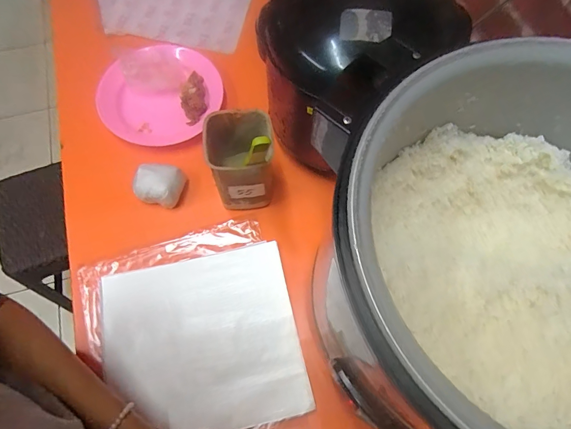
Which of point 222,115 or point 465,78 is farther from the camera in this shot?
point 222,115

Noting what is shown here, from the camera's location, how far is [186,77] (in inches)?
28.47

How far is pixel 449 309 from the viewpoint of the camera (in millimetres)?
382

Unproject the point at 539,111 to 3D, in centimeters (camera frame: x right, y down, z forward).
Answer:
(27.8, -11.2, 40.5)

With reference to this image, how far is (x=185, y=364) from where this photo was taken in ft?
1.711

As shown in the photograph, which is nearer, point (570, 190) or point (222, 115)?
point (570, 190)

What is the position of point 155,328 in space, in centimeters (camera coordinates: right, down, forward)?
(-19.0, 16.6, 53.9)

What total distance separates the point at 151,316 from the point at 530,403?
0.473 m

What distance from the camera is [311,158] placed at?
0.623 m

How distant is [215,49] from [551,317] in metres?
0.757

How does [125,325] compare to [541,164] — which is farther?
[125,325]

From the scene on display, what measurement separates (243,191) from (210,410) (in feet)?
1.002

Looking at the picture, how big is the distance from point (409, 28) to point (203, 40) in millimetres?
453

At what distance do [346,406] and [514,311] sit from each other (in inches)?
10.02

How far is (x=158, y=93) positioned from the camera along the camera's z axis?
718 mm

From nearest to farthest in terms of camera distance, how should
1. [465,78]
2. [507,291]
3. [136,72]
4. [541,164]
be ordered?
[465,78], [507,291], [541,164], [136,72]

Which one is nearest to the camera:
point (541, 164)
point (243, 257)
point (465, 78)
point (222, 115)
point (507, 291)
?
point (465, 78)

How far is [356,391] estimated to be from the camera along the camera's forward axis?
39.6 centimetres

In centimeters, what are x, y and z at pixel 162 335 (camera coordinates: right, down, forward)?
(-17.8, 17.5, 53.6)

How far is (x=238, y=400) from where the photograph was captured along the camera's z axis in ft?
1.647

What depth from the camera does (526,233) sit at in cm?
44.2

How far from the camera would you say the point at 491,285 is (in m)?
0.393

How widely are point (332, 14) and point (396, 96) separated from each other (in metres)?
0.239
